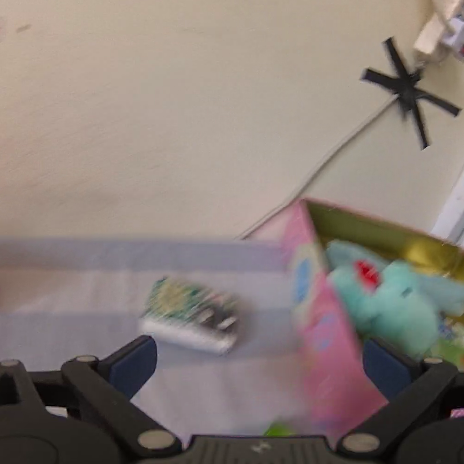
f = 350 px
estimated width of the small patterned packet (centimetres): 8
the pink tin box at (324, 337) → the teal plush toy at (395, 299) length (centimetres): 7
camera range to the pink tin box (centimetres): 28
